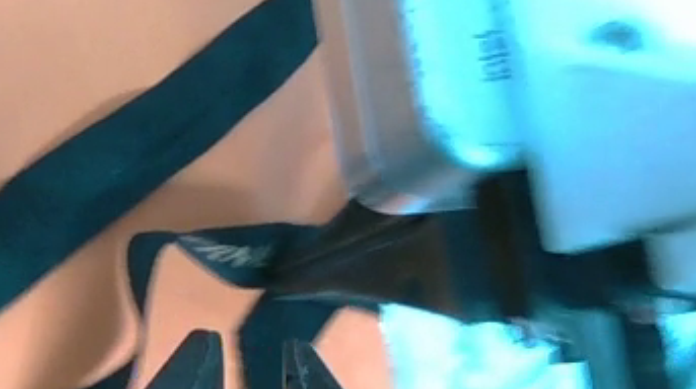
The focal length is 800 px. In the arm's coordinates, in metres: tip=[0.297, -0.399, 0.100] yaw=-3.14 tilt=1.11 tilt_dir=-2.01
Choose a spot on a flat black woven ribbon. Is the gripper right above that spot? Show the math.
Flat black woven ribbon: at (72, 189)
Where the gripper would land: (66, 338)
Error right in the picture ~ 0.000 m
Error up in the picture ~ 0.039 m
Picture right, in the arm's axes = (cos(yaw), sin(yaw)) = (cos(-3.14), sin(-3.14)) = (-1.000, -0.002)
Picture up, in the arm's axes = (-sin(yaw), cos(yaw)) = (0.002, -1.000)
Move = error right * picture right + error up * picture up = 0.000 * (-1.000, -0.002) + 0.039 * (0.002, -1.000) = (0.000, -0.039) m
New position = tip + move = (0.297, -0.399) + (0.000, -0.039) = (0.297, -0.438) m
Length of the move = sqrt(0.000**2 + (-0.039)**2) = 0.039 m
Lined up (within 0.02 m)? 0.039 >= 0.02, so no
